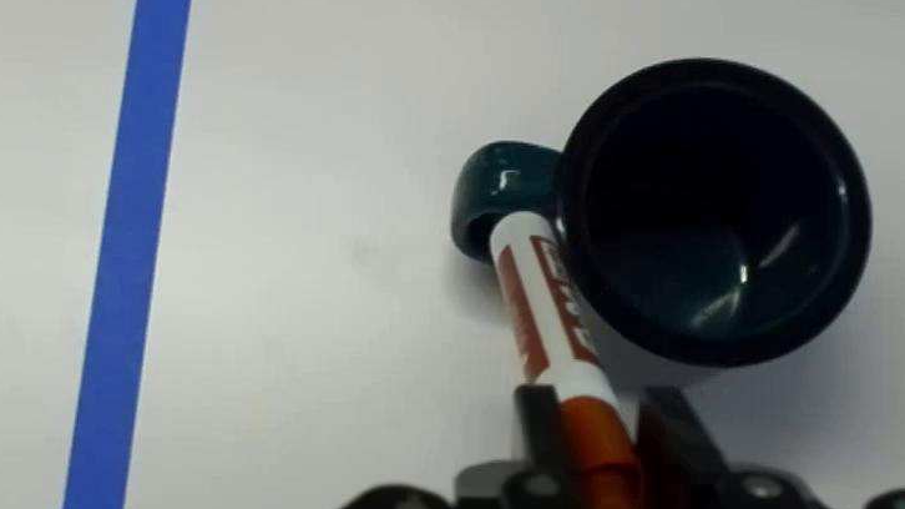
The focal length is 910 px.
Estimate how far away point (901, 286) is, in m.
0.383
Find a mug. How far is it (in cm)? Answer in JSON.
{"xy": [701, 196], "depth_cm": 36.8}
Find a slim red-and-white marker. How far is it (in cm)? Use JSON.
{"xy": [556, 348], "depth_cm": 19.3}
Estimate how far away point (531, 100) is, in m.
0.396
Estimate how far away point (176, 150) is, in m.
0.390
